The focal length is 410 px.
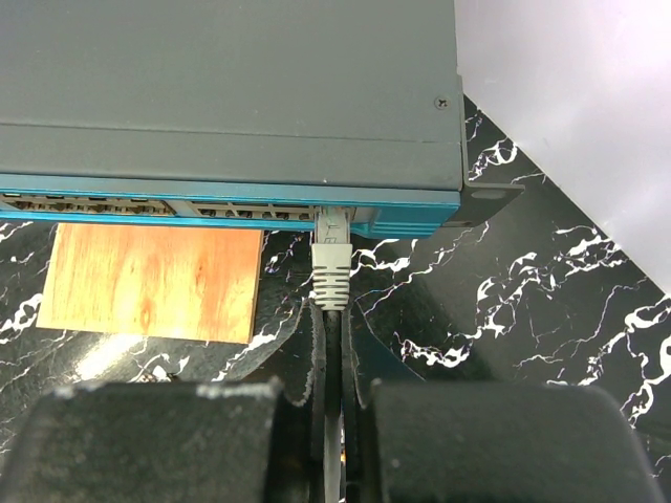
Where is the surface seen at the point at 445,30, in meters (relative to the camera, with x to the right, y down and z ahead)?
(0.035, -0.075, 0.135)

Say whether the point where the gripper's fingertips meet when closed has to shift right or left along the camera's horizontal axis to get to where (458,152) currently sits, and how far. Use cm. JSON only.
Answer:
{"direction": "right", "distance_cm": 3.9}

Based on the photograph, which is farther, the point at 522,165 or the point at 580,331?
the point at 522,165

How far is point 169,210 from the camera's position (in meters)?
0.14

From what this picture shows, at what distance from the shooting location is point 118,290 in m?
0.42

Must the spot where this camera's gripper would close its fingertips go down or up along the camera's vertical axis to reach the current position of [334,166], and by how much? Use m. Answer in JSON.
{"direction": "up", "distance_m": 0.047}

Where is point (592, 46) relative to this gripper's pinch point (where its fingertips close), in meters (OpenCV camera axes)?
(0.188, -0.173, 0.149)

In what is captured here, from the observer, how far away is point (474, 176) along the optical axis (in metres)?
0.44

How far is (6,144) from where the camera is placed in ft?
0.42

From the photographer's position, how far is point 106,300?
418mm

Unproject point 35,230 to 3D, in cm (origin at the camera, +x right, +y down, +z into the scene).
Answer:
(-33.7, -2.9, 44.9)

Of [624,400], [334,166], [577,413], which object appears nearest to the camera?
[577,413]

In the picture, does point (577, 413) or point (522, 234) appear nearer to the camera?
point (577, 413)

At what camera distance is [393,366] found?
87mm

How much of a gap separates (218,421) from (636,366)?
18.83 inches

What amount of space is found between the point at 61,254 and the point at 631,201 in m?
0.56

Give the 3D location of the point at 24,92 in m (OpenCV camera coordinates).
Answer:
(-0.100, -0.052, 0.129)

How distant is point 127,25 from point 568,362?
43.4cm

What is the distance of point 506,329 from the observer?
1.334 feet

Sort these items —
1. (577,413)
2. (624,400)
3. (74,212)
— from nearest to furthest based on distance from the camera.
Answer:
(577,413)
(74,212)
(624,400)

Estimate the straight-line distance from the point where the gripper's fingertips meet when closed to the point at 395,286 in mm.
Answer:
278

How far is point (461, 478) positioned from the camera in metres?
0.03

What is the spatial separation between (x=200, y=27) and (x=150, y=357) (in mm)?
365

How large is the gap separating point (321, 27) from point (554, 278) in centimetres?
37.2

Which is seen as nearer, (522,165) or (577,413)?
(577,413)

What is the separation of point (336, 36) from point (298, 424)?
0.13 meters

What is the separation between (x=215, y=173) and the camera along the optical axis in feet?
0.41
